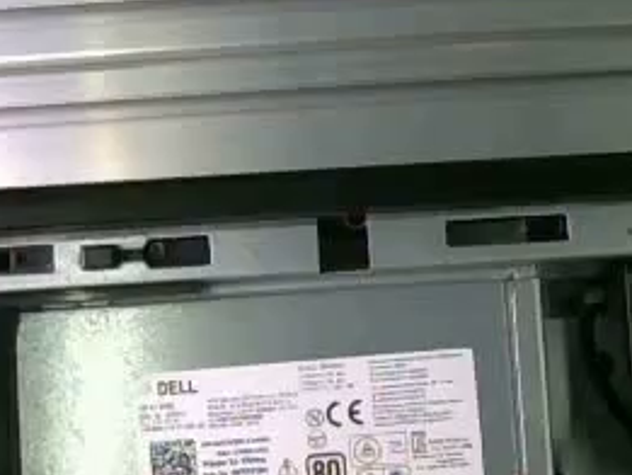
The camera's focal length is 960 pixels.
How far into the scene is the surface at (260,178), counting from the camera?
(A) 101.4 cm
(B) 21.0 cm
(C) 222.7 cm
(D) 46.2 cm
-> (B) 21.0 cm
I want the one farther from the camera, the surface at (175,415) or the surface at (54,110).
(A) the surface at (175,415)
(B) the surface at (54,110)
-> (B) the surface at (54,110)
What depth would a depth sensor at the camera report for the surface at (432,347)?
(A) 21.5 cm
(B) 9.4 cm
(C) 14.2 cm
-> (A) 21.5 cm
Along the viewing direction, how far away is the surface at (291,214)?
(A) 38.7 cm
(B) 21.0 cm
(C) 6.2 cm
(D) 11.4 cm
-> (B) 21.0 cm
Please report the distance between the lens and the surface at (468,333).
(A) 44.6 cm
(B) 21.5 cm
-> (B) 21.5 cm
